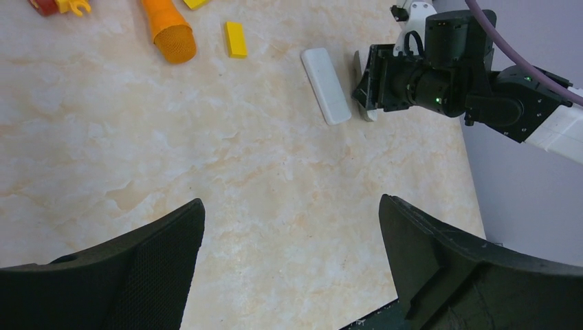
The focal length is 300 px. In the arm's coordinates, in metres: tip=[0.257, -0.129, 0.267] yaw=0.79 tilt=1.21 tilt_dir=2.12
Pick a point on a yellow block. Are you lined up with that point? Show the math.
Yellow block: pixel (234, 27)
Going straight down, the gripper lands at: (181, 228)
Error right in the image ~ 0.037 m
Error up in the image ~ 0.286 m
Image right, in the arm's axes = (cos(yaw), sin(yaw)) = (cos(0.79), sin(0.79)) = (0.704, 0.710)
Image up, in the arm's axes = (-sin(yaw), cos(yaw)) = (-0.710, 0.704)
Move = error right * image right + error up * image up = 0.037 * (0.704, 0.710) + 0.286 * (-0.710, 0.704) = (-0.177, 0.228) m
New position = tip + move = (0.257, -0.129) + (-0.177, 0.228) = (0.080, 0.099) m
Length of the move = sqrt((-0.177)**2 + 0.228**2) = 0.289 m
Lined up (within 0.02 m)? 0.289 >= 0.02, so no
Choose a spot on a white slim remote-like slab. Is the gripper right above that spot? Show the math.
White slim remote-like slab: pixel (316, 60)
Going straight down, the gripper lands at: (181, 228)
Error right in the image ~ 0.184 m
Error up in the image ~ 0.286 m
Image right, in the arm's axes = (cos(yaw), sin(yaw)) = (cos(0.79), sin(0.79)) = (0.704, 0.710)
Image up, in the arm's axes = (-sin(yaw), cos(yaw)) = (-0.710, 0.704)
Move = error right * image right + error up * image up = 0.184 * (0.704, 0.710) + 0.286 * (-0.710, 0.704) = (-0.074, 0.332) m
New position = tip + move = (0.257, -0.129) + (-0.074, 0.332) = (0.183, 0.203) m
Length of the move = sqrt((-0.074)**2 + 0.332**2) = 0.340 m
Lined up (within 0.02 m)? 0.340 >= 0.02, so no
